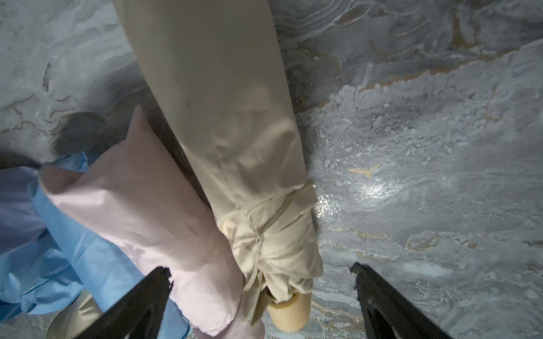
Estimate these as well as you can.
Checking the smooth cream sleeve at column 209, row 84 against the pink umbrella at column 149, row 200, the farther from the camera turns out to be the pink umbrella.
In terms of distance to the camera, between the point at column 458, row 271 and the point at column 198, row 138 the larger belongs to the point at column 458, row 271.
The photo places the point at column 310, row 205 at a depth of 10.8 centimeters.
